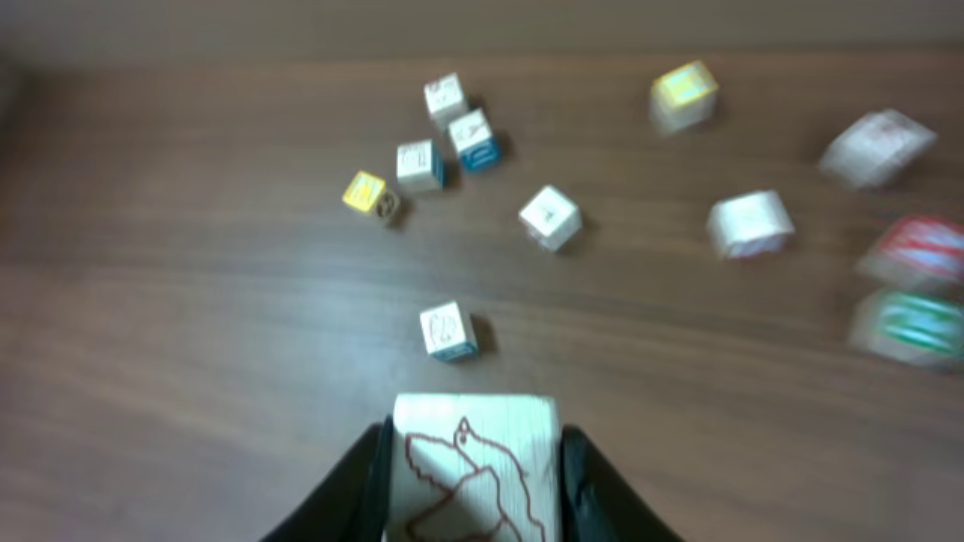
Moving the yellow-sided cube at <369, 197> over to the cat cube at <550, 217> requires a horizontal shift in the frame to the right.
In the photo, the yellow-sided cube at <369, 197> appears, relative to the bird cube at <750, 228>, more to the left.
